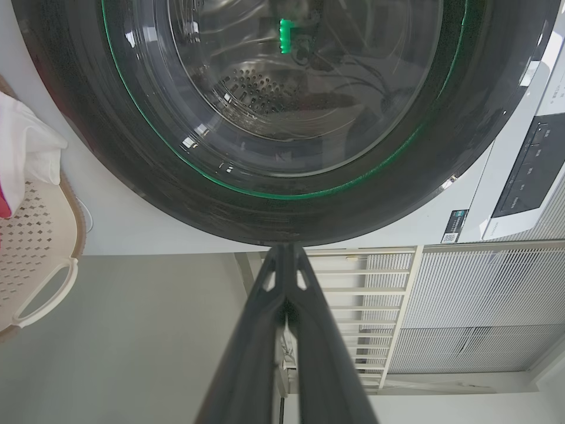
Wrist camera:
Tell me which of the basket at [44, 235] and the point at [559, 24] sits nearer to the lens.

The point at [559, 24]

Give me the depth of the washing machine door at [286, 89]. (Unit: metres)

Approx. 0.352 metres

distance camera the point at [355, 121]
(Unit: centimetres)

Approx. 35.2 centimetres

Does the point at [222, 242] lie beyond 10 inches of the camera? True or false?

True

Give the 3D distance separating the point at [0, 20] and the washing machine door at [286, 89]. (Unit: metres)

Approx. 0.321 metres

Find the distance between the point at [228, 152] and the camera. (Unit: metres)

Approx. 0.379 metres

